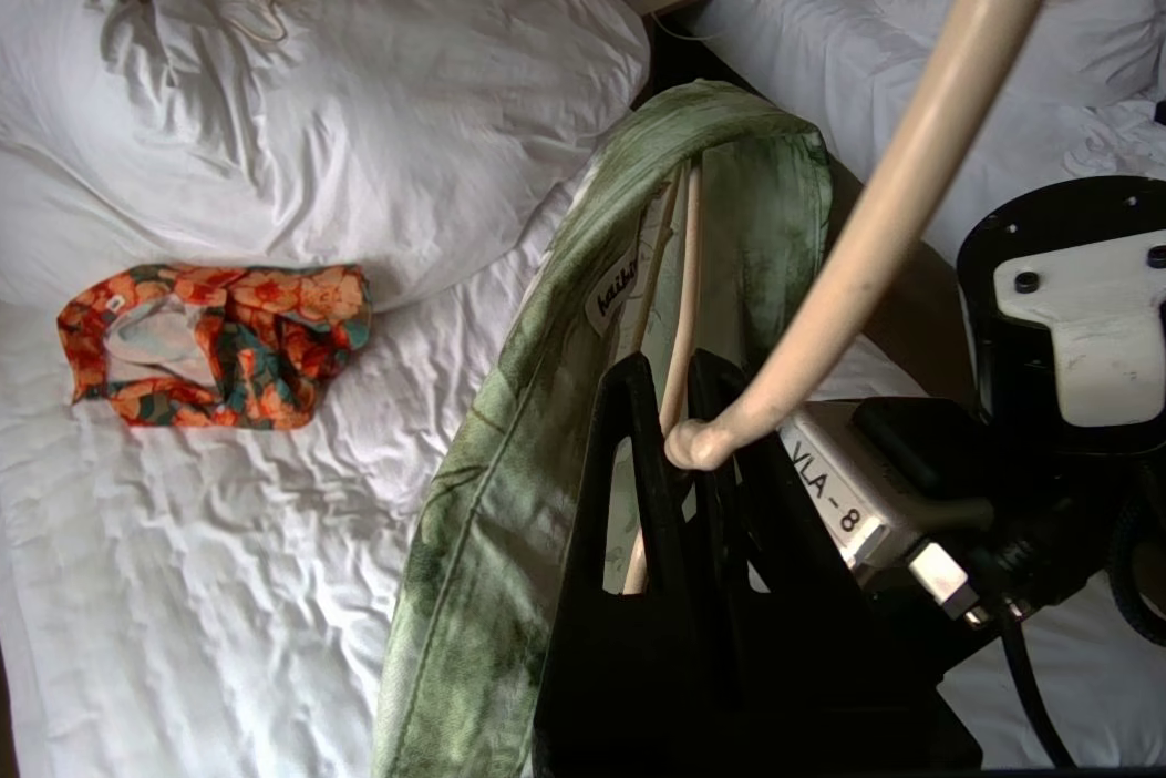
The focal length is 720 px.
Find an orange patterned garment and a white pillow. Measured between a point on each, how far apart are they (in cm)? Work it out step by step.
Orange patterned garment: at (220, 343), depth ≈ 96.6 cm
White pillow: at (286, 134), depth ≈ 96.7 cm
Gap in the image plane ≈ 29.7 cm
Depth gap = 96.7 − 96.6 = 0.1 cm
Distance = √(gap in the image plane² + depth gap²) = √(29.7² + 0.1²) = 29.7 cm
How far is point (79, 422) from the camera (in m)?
1.03
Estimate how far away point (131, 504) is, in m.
0.95
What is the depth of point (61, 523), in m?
0.94
